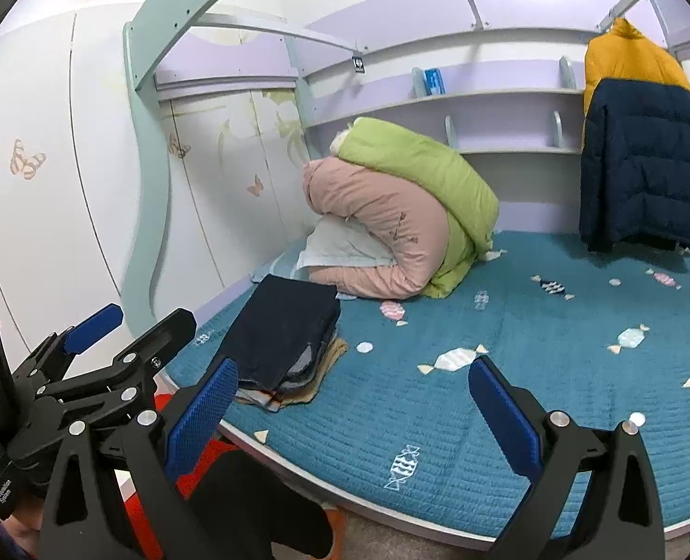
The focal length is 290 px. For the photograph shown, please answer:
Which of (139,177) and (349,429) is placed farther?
(139,177)

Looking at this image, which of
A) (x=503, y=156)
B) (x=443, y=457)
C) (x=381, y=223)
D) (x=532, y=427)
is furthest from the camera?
(x=503, y=156)

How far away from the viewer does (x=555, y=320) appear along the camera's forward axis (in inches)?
24.33

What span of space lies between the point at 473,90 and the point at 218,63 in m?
1.049

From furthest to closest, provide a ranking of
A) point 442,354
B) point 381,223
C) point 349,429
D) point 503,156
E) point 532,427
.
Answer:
point 503,156 > point 381,223 > point 442,354 > point 349,429 > point 532,427

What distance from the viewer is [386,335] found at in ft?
2.487

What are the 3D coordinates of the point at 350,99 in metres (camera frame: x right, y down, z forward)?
(0.022, -0.880, 1.219)

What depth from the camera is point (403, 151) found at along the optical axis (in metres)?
0.866

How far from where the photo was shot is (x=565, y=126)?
75.8cm

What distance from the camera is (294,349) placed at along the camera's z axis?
57.4 centimetres

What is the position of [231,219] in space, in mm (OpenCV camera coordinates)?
(-452, -240, 1077)

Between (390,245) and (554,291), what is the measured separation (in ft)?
1.772

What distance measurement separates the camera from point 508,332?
64.1 cm

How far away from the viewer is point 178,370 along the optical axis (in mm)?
770

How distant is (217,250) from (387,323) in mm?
693

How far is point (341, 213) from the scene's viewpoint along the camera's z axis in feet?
3.088

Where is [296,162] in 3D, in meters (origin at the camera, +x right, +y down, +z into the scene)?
(-0.243, -0.579, 1.341)

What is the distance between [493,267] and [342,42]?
1.073 metres

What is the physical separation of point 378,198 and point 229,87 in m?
0.812

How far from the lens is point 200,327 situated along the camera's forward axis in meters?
0.961

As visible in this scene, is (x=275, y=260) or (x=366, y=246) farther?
(x=275, y=260)

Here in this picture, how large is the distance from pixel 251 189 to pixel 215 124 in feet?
1.071

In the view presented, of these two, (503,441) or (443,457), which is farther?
(443,457)
